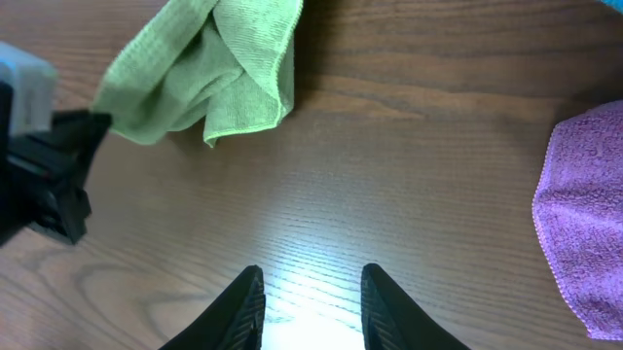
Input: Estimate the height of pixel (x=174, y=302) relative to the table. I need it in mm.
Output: 0 millimeters
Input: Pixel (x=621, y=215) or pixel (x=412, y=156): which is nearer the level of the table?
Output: Pixel (x=412, y=156)
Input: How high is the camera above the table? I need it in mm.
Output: 251 millimeters
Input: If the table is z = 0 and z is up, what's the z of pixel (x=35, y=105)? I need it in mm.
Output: 146 millimeters
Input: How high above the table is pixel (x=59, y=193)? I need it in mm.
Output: 132 millimeters
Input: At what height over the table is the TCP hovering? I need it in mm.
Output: 163 millimeters
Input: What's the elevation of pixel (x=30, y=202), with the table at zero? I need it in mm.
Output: 134 millimeters
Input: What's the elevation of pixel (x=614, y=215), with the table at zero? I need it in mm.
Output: 20 millimeters
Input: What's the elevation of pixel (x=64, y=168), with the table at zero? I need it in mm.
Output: 128 millimeters
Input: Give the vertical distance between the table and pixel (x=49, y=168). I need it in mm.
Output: 134 millimeters
